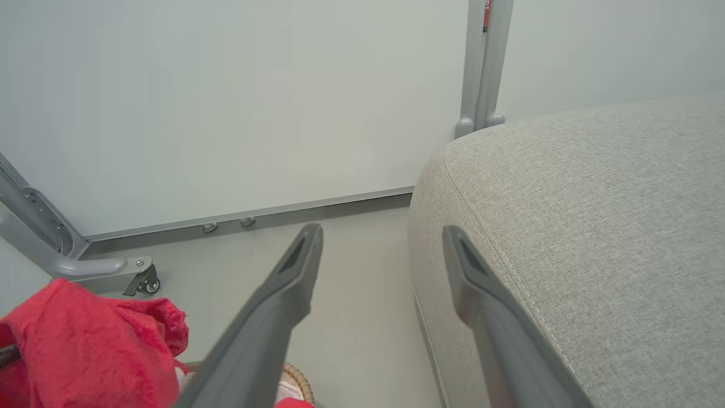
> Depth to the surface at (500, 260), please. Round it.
Roughly 9 in.
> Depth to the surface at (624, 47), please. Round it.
Roughly 22 in.
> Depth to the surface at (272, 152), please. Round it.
Roughly 25 in.
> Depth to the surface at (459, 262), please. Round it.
Roughly 3 in.
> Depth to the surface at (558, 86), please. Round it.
Roughly 24 in.
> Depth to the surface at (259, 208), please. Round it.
Roughly 29 in.
